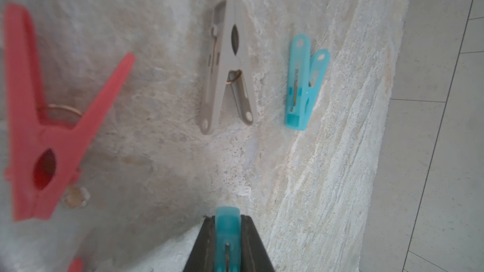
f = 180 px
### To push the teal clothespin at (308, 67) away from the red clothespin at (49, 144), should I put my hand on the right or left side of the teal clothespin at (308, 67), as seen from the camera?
Left

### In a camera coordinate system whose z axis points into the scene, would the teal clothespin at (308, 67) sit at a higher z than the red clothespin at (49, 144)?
Yes

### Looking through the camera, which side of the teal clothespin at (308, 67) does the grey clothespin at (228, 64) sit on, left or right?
Left

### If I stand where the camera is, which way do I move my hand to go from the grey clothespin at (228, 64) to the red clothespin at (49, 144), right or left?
Left

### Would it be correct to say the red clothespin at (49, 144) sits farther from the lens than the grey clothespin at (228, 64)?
No

